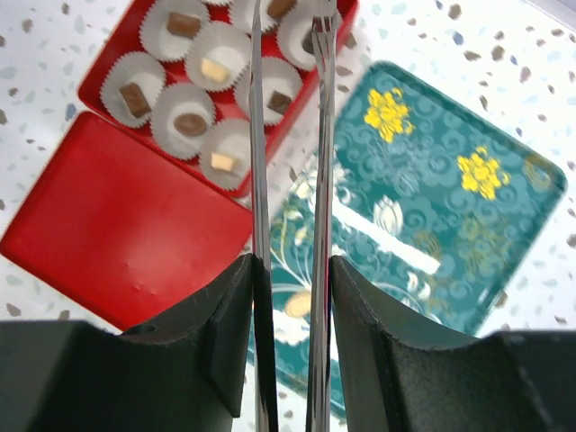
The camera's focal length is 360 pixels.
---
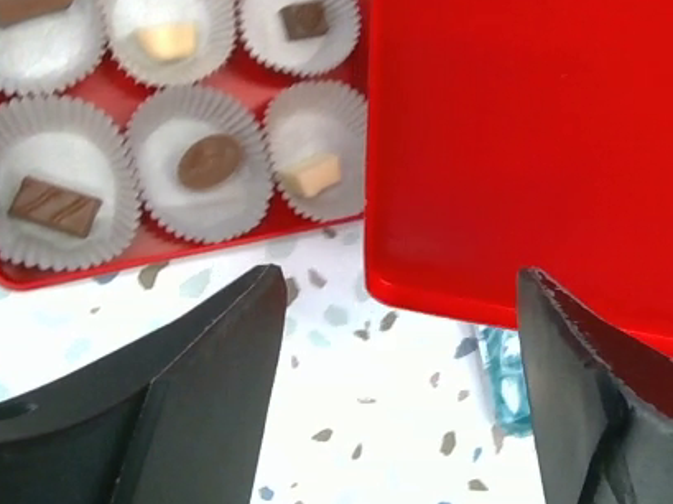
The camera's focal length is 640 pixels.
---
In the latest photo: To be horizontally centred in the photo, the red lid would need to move left.
